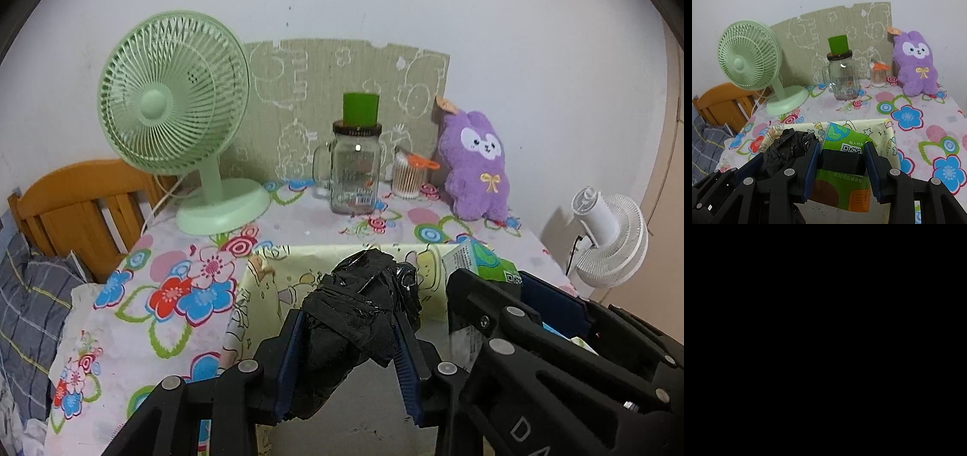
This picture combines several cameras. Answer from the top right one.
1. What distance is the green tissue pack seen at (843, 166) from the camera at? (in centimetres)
10.4 cm
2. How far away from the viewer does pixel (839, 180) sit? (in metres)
0.101 m
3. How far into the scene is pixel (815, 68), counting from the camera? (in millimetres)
531 mm
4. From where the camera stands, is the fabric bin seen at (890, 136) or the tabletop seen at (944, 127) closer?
the fabric bin
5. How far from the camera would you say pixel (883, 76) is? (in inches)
16.5 in
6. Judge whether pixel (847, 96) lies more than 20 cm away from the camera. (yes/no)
yes
